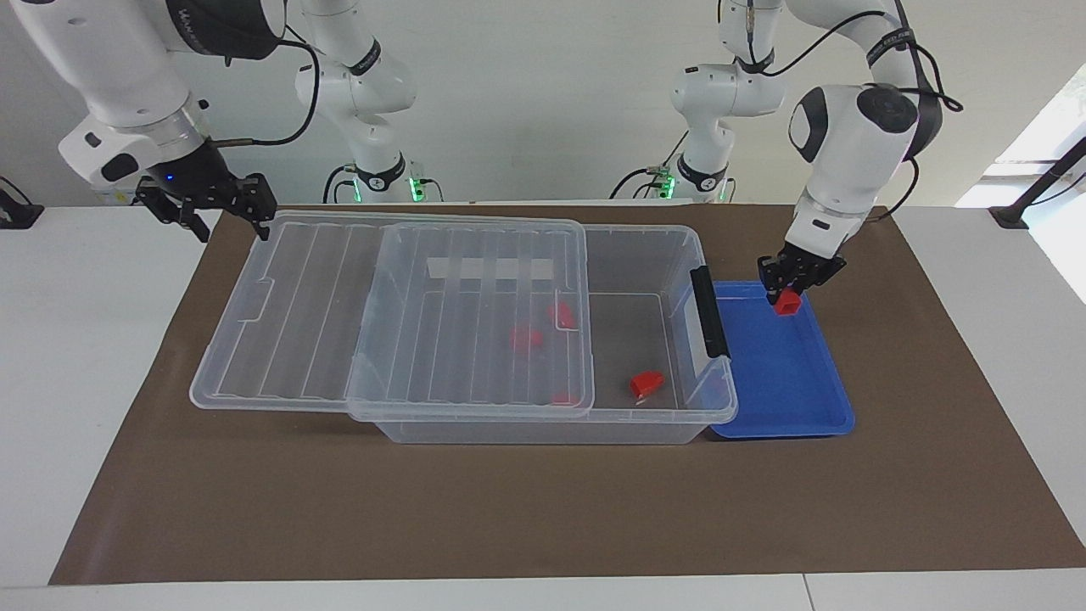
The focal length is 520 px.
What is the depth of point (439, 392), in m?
0.763
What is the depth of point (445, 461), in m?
0.886
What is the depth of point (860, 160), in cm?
61.3
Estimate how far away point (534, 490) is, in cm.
85.9
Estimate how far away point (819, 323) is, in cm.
103.4
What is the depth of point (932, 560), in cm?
81.0
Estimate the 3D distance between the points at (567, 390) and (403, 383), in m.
0.243
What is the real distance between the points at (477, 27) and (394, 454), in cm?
123.3
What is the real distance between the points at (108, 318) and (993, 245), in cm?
193.4
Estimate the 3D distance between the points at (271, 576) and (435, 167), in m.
1.467
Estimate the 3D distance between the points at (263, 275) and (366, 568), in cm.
49.9
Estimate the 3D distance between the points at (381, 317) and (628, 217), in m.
0.649
